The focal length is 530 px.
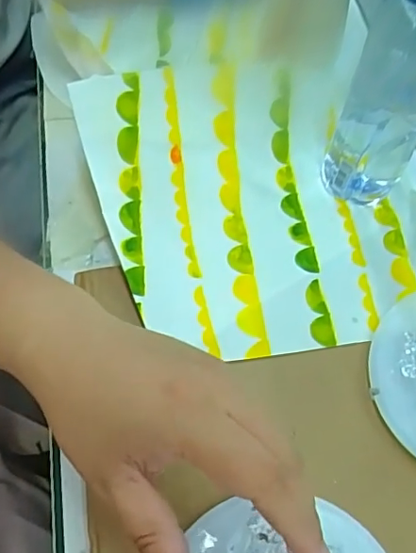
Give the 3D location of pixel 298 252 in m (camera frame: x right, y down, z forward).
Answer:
(0.064, -0.016, 0.373)

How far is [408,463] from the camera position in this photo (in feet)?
1.02

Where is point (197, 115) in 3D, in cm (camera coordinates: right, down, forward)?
(-0.7, -11.5, 38.7)

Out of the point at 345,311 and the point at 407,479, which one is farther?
the point at 345,311

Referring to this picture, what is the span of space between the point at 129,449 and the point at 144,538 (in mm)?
34

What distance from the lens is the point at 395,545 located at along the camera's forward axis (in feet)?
0.96

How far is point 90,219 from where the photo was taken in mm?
388

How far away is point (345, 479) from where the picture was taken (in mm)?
300

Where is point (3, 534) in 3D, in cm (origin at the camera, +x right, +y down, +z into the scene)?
(-13.1, 16.5, 32.7)

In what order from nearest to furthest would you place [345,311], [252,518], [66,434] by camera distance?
[66,434] → [252,518] → [345,311]

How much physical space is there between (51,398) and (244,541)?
12.9 cm

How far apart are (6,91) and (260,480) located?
55.2cm

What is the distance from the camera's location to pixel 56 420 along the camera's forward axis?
0.713 ft

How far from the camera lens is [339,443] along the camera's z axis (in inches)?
12.13

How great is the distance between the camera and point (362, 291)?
359mm

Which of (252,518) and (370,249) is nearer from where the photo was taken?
(252,518)

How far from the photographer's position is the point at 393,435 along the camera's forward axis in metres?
0.31

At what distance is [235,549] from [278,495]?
10.1cm

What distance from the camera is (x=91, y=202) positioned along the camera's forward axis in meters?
0.40

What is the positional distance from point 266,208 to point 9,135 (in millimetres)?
328

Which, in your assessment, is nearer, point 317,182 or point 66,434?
point 66,434

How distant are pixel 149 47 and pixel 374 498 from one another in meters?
0.39

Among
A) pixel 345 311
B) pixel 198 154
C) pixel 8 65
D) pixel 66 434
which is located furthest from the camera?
pixel 8 65
